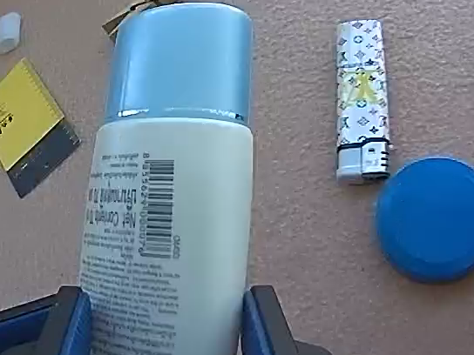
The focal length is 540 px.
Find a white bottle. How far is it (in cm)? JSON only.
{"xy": [160, 256], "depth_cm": 11.4}
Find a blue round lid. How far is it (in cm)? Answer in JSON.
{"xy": [436, 216], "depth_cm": 18.6}
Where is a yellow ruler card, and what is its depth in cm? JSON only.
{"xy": [28, 126], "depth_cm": 32.6}
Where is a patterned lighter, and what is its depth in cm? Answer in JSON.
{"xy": [361, 112], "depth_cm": 22.1}
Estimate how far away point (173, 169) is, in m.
0.116
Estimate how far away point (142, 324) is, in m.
0.112
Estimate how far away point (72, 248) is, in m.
0.271
